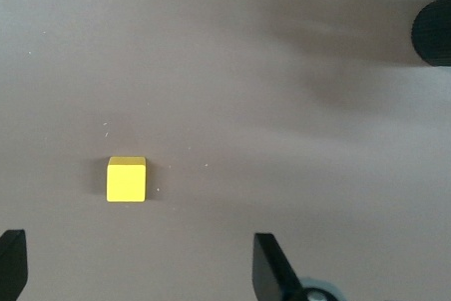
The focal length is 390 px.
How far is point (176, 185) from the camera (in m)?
0.555
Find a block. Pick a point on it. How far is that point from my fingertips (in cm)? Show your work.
Where the fingertips would meet: at (143, 242), depth: about 16.4 cm
Block: at (127, 179), depth: about 49.6 cm
Forward = object depth - fingertip depth = 49.6 - 16.4 = 33.2 cm
Right of the fingertips: about -4.3 cm
Down from the fingertips: about 4.0 cm
Straight-line distance = sqrt(forward^2 + right^2 + down^2) = sqrt(33.2^2 + (-4.3)^2 + 4.0^2) = 33.7 cm
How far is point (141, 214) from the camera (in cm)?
55.7
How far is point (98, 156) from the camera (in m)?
0.547
